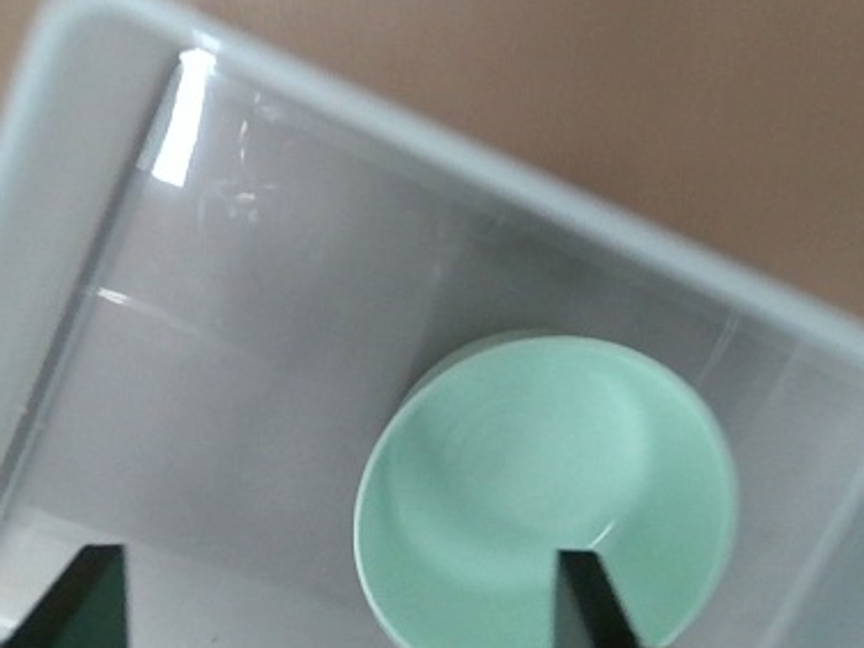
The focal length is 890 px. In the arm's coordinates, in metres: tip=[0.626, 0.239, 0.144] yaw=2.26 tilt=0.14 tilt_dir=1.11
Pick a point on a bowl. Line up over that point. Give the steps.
Bowl: pixel (548, 513)
Where the gripper would land: (342, 334)
Gap right in the picture ≈ 0.072 m
Gap up in the picture ≈ -0.071 m
Picture right, in the arm's axes = (cos(yaw), sin(yaw)) = (cos(2.26), sin(2.26)) = (-0.636, 0.772)
Picture up, in the arm's axes = (-sin(yaw), cos(yaw)) = (-0.772, -0.636)
Move = gap right × picture right + gap up × picture up = 0.072 × (-0.636, 0.772) + (-0.071) × (-0.772, -0.636) = (0.009, 0.101) m
Goal = tip + move = (0.626, 0.239) + (0.009, 0.101) = (0.635, 0.340) m
Distance to move = √(0.009² + 0.101²) = 0.101 m
Lined up before moving (within 0.02 m)? 0.101 ≥ 0.02, so no
